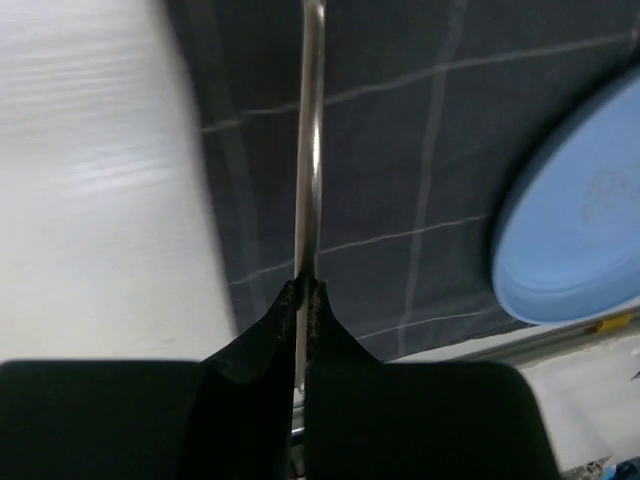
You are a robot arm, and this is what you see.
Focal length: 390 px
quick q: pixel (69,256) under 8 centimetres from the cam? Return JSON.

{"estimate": false}

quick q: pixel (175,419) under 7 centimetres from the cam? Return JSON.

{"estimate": true}

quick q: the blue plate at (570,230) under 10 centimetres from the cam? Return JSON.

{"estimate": false}

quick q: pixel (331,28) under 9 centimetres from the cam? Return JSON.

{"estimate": false}

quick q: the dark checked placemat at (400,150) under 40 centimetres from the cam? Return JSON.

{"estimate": true}

